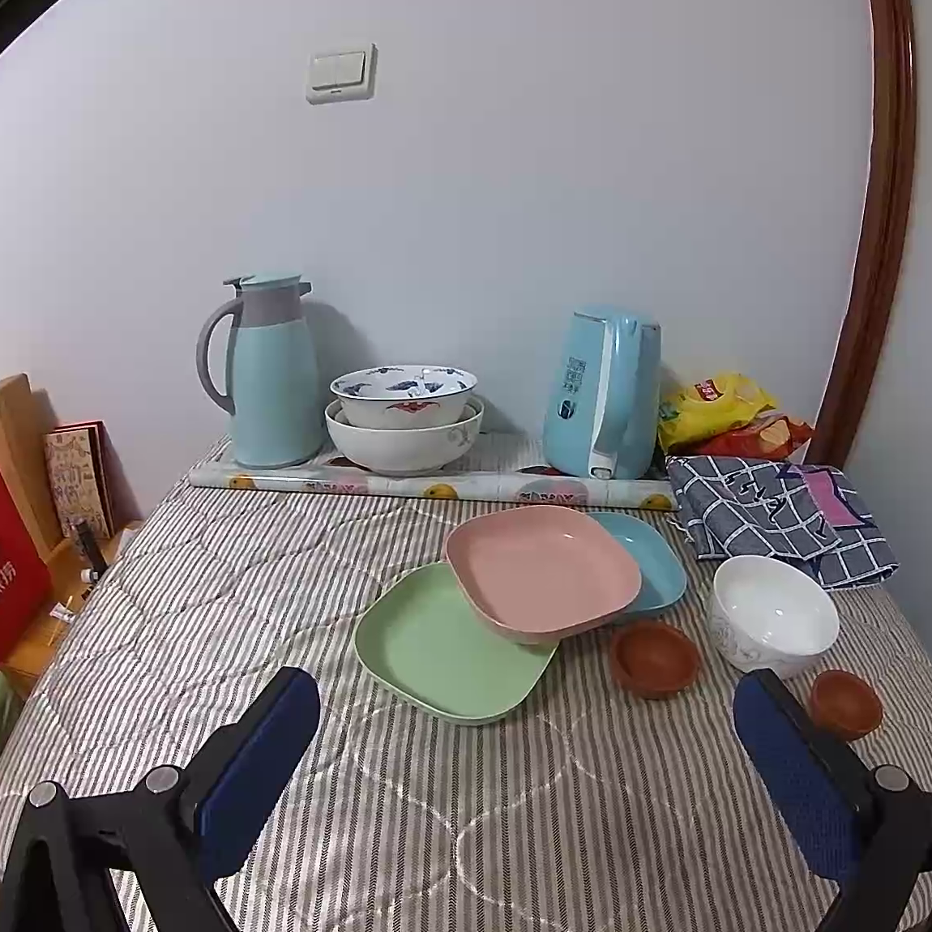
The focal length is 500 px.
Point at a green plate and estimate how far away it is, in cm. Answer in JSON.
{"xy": [425, 645], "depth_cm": 38.0}
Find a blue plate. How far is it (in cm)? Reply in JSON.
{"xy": [664, 579], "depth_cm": 45.6}
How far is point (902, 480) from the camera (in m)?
0.592
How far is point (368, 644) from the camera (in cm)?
35.8
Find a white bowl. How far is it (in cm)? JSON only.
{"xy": [767, 616], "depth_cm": 42.0}
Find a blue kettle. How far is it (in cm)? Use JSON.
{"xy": [600, 418], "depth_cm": 54.4}
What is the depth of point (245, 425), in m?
0.538
